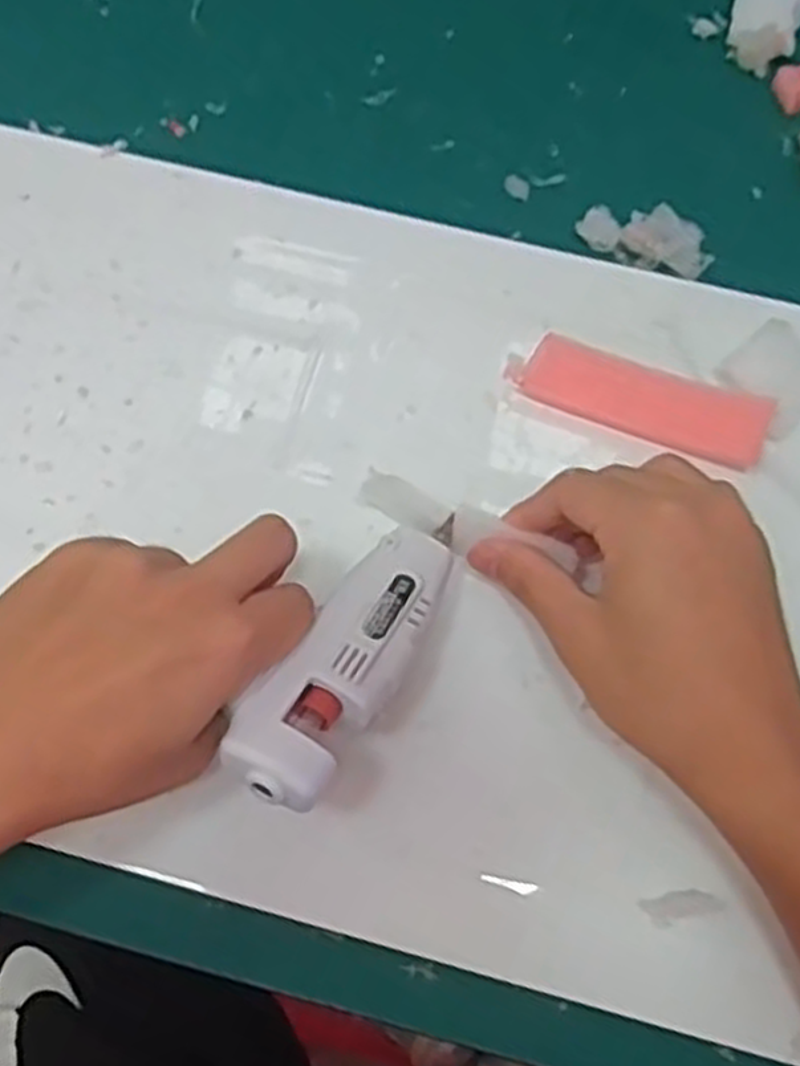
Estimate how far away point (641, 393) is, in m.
0.396
